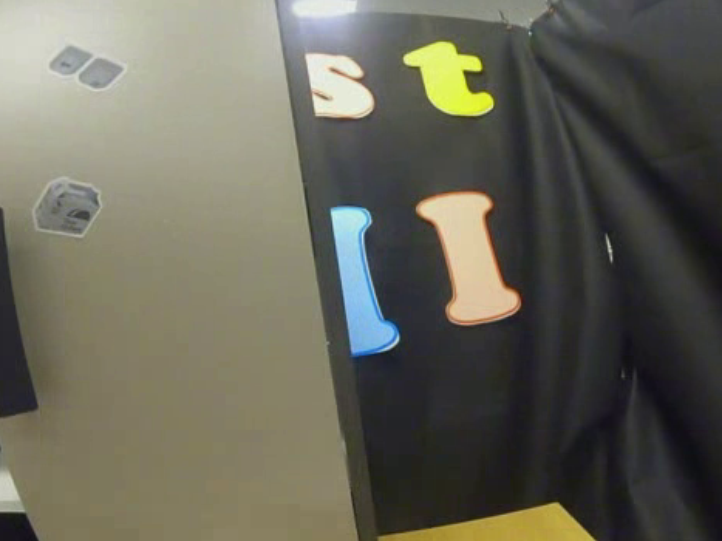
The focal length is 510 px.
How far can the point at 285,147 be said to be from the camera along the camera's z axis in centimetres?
30.7

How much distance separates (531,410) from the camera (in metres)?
0.847

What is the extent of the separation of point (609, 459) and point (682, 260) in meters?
0.463

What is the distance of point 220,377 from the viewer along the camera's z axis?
286 mm

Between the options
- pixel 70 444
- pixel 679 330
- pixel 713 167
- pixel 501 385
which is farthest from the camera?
pixel 501 385

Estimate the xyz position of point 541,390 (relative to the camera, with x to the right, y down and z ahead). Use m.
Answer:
(0.339, 0.238, 0.844)

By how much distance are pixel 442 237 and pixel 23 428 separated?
2.455 ft

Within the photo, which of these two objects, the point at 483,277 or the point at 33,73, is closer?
the point at 33,73

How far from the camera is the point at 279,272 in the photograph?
303 millimetres

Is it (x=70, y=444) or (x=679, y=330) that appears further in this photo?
(x=679, y=330)

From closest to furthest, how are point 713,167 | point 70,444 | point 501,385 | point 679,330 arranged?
point 70,444, point 713,167, point 679,330, point 501,385

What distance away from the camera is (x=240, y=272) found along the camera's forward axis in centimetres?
29.5

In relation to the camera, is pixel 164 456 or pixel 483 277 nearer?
pixel 164 456

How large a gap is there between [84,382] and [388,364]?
576mm

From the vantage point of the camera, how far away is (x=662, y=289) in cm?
73.4

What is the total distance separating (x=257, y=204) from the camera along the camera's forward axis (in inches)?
11.81

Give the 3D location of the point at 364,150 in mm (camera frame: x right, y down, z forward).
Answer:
(7, -250, 879)

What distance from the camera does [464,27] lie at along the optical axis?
42.31 inches

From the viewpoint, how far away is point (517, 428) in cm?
84.1

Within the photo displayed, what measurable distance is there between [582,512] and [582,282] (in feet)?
1.707

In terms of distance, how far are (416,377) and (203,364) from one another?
564 millimetres

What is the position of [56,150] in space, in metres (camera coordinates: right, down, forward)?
(-0.184, -0.097, 0.259)

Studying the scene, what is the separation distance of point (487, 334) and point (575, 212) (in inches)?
13.50
